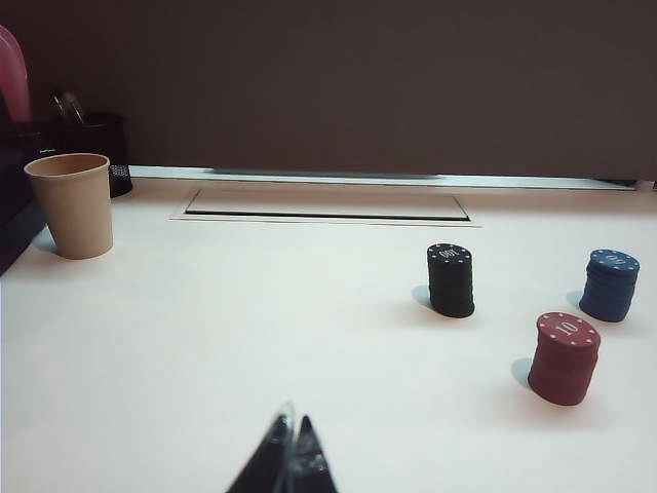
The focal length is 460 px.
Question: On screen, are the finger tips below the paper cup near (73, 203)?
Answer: Yes.

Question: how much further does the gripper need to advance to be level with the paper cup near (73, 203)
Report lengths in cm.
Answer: Roughly 35.6cm.

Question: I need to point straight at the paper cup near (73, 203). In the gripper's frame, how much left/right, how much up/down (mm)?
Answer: Shift 253mm left and 106mm down.

